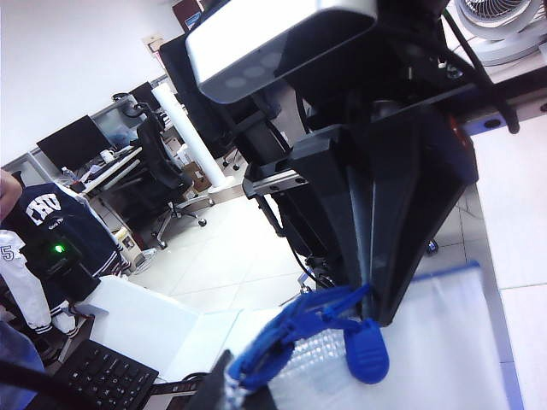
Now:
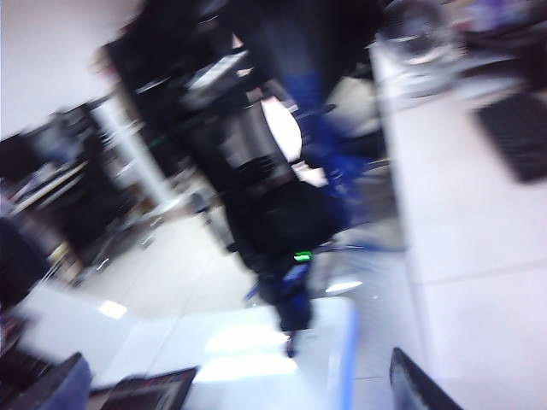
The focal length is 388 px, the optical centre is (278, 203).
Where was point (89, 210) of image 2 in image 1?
[149, 190]
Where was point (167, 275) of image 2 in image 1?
[222, 255]
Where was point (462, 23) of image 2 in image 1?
out of view
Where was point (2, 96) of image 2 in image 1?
[67, 81]
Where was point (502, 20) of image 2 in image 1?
out of view
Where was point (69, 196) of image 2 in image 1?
[131, 176]
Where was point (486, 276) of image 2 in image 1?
out of view
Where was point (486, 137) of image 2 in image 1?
out of view
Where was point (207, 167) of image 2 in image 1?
moved
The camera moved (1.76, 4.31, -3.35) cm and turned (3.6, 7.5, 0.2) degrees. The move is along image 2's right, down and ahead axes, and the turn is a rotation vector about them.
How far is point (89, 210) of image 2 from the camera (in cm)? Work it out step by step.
In image 1: (149, 190)
Lens distortion: small
Without the rotation = (149, 190) rotated by (-3.6, -7.5, -0.2) degrees = (90, 215)
Disparity in y = 215 - 210 = 5 px, too small to triangulate
Estimated depth ~ 338.2 cm
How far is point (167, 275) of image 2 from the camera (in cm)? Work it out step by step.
In image 1: (222, 255)
Lens distortion: small
Without the rotation = (222, 255) rotated by (-3.6, -7.5, -0.2) degrees = (168, 282)
Disparity in y = 282 - 275 = 7 px, too small to triangulate
Estimated depth ~ 262.6 cm
